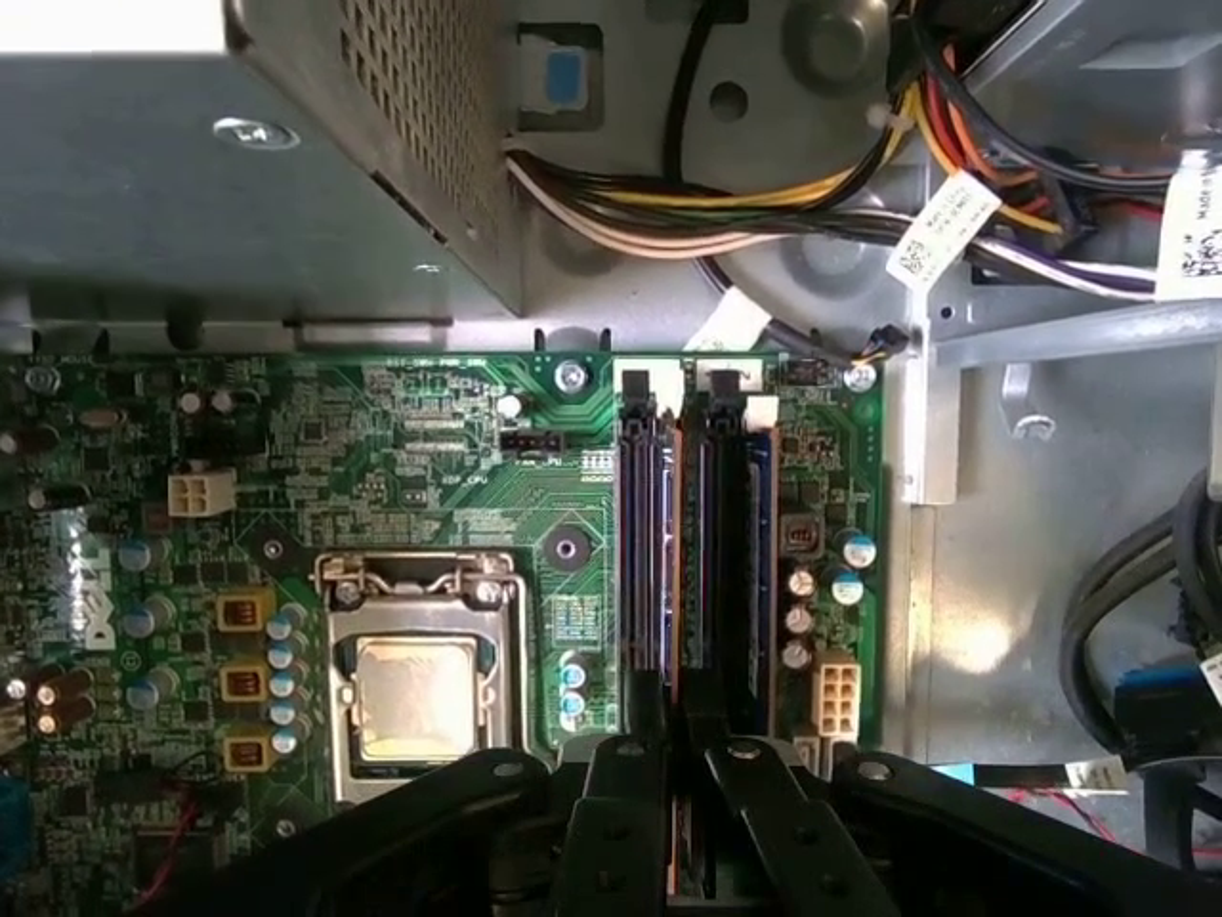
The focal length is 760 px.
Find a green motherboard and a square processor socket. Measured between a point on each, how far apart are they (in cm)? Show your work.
Green motherboard: pixel (302, 577), depth ≈ 19.3 cm
Square processor socket: pixel (417, 682), depth ≈ 18.9 cm
Gap in the image plane ≈ 4.0 cm
Depth gap = 19.3 − 18.9 = 0.4 cm
Distance = √(gap in the image plane² + depth gap²) = √(4.0² + 0.4²) = 4.0 cm
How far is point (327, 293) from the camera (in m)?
0.15
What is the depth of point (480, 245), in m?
0.14
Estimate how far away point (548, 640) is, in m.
0.19
